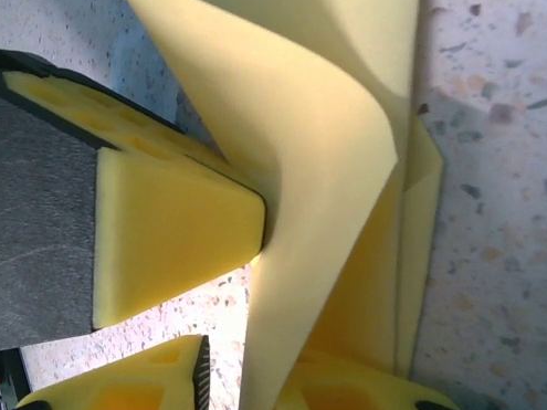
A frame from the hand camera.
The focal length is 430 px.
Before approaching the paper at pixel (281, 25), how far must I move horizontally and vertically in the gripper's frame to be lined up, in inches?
0.4 inches right / 2.5 inches up.
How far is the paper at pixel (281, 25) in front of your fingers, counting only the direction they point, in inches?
About 1.0 inches.
